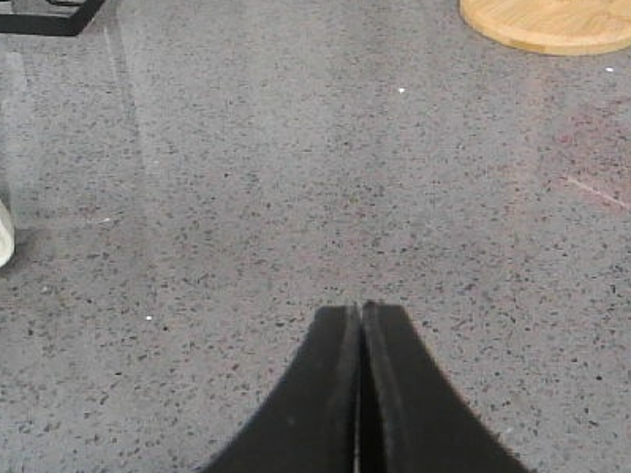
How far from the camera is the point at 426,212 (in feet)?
1.24

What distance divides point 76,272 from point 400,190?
15.7cm

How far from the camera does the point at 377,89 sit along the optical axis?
46.4 cm

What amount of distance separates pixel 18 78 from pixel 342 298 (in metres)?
0.27

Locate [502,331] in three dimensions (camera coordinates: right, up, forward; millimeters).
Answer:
(77, -39, 320)

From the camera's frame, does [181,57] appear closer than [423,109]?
No

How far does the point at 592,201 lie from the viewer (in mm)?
381

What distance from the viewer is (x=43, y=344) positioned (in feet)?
1.05

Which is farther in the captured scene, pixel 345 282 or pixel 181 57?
pixel 181 57

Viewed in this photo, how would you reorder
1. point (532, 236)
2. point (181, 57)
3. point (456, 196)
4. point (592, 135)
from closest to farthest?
point (532, 236)
point (456, 196)
point (592, 135)
point (181, 57)

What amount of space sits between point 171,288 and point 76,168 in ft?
0.35

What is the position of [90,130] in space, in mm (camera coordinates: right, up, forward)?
(-124, 59, 436)

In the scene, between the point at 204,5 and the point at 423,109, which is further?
the point at 204,5

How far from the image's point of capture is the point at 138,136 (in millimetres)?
430

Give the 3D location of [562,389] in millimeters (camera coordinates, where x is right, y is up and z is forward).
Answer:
(94, -58, 298)

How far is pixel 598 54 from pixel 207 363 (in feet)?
1.09

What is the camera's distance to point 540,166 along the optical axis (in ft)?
1.32

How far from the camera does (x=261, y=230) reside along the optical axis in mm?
370

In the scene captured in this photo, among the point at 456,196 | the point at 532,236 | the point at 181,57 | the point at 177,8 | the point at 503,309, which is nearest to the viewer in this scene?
the point at 503,309

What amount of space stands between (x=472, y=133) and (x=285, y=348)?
17.9 cm

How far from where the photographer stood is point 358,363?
96 millimetres

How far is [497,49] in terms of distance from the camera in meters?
0.50

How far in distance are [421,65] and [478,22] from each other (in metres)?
0.06
